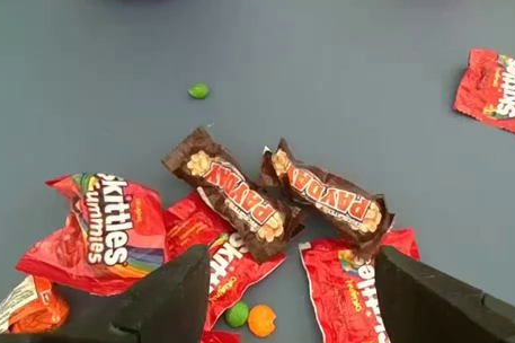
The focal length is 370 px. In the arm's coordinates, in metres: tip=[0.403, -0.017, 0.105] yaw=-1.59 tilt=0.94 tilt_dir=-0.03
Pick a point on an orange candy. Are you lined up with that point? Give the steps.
Orange candy: at (263, 316)
Where the gripper would land if lowered straight down: (275, 337)
Offset right in the picture ≈ -0.007 m
Offset up in the picture ≈ 0.010 m
Picture right, in the arm's axes = (cos(yaw), sin(yaw)) = (cos(-1.59), sin(-1.59)) = (-0.019, -1.000)
Picture up, in the arm's axes = (-sin(yaw), cos(yaw)) = (1.000, -0.019)
Move = offset right × picture right + offset up × picture up = -0.007 × (-0.019, -1.000) + 0.010 × (1.000, -0.019) = (0.010, 0.007) m
Target = tip + move = (0.403, -0.017) + (0.010, 0.007) = (0.413, -0.010) m
Length of the move = √(0.010² + 0.007²) = 0.012 m
Lined up (within 0.02 m)? 0.012 < 0.02, so yes
